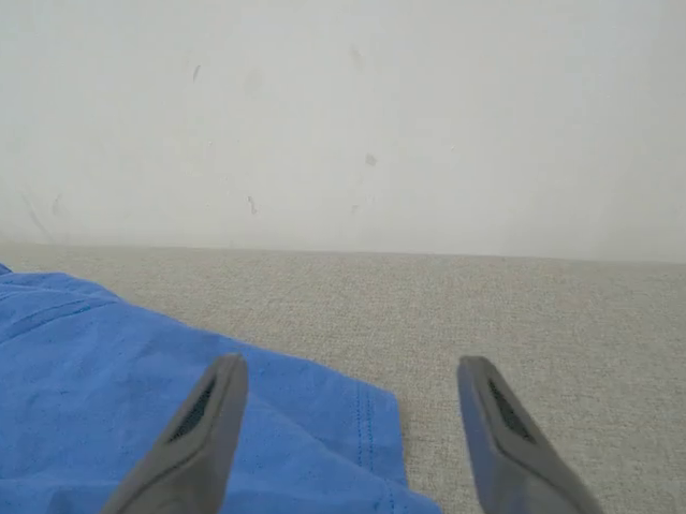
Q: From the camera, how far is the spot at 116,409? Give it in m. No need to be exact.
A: about 0.22 m
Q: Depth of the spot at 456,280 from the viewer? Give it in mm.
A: about 375 mm
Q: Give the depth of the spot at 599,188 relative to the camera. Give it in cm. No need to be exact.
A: about 47 cm
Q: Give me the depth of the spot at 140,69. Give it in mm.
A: about 510 mm
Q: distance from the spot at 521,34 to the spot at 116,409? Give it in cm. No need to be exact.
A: about 39 cm
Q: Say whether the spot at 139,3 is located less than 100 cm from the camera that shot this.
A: yes
